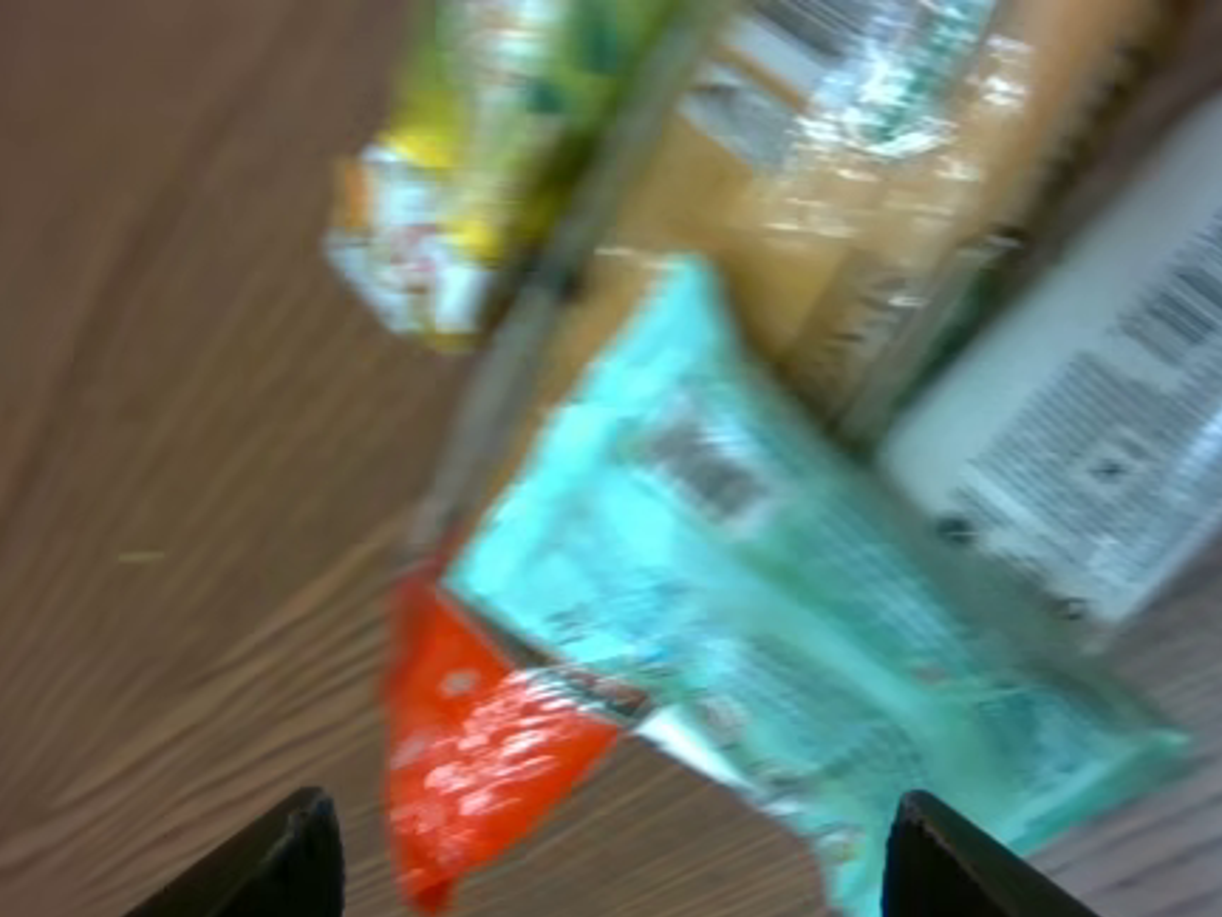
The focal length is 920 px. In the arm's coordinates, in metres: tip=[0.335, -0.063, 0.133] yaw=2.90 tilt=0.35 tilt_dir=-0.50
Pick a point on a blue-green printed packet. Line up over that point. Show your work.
Blue-green printed packet: pixel (688, 553)
Where the gripper would land: (758, 557)
Error right in the picture ≈ -0.013 m
Error up in the picture ≈ 0.000 m
Picture right, in the arm's axes = (cos(yaw), sin(yaw)) = (cos(2.90), sin(2.90)) = (-0.971, 0.239)
Picture up, in the arm's axes = (-sin(yaw), cos(yaw)) = (-0.239, -0.971)
Move = error right · picture right + error up · picture up = -0.013 · (-0.971, 0.239) + 0.000 · (-0.239, -0.971) = (0.013, -0.003) m
New position = tip + move = (0.335, -0.063) + (0.013, -0.003) = (0.348, -0.066) m
Distance to move = √(0.013² + (-0.003)²) = 0.013 m
Lined up before the move (within 0.02 m)? 0.013 < 0.02, so yes
